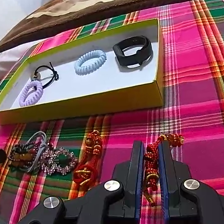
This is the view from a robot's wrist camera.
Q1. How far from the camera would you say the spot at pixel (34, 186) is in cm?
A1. approximately 19 centimeters

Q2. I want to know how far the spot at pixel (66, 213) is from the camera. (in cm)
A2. approximately 7 centimeters

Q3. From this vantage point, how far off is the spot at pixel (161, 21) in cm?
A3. approximately 32 centimeters

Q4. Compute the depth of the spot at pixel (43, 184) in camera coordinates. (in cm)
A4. approximately 19 centimeters

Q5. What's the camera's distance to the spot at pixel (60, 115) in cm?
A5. approximately 24 centimeters

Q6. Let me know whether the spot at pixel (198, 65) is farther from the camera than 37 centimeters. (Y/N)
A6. N

